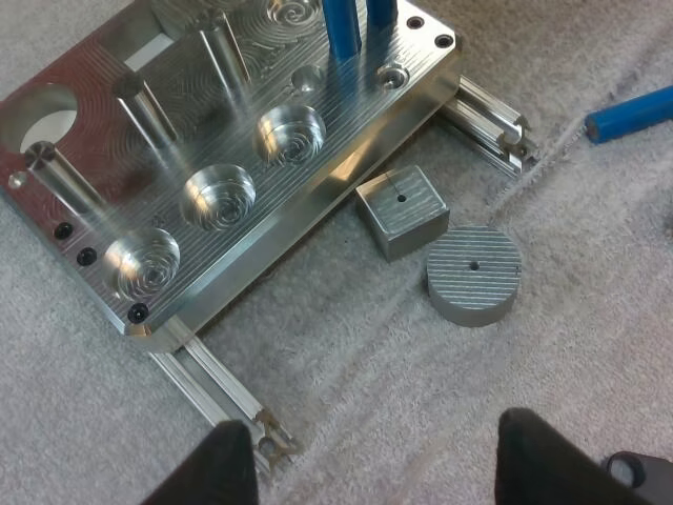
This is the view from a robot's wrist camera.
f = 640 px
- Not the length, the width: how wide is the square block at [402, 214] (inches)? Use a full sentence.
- The square block at [402, 214] is roughly 1.7 inches across.
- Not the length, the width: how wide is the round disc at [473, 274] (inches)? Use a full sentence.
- The round disc at [473, 274] is roughly 1.9 inches across.
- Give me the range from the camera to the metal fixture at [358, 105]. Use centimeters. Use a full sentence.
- In camera coordinates, the metal fixture at [358, 105] has a depth of 35.4 centimeters.
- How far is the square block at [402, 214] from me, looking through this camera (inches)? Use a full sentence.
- From the viewpoint of this photo, the square block at [402, 214] is 14.0 inches away.
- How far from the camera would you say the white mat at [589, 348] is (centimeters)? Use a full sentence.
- The camera sees the white mat at [589, 348] at a depth of 34.1 centimeters.
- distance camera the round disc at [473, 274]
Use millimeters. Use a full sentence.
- The range from the camera to the round disc at [473, 274] is 336 millimeters.
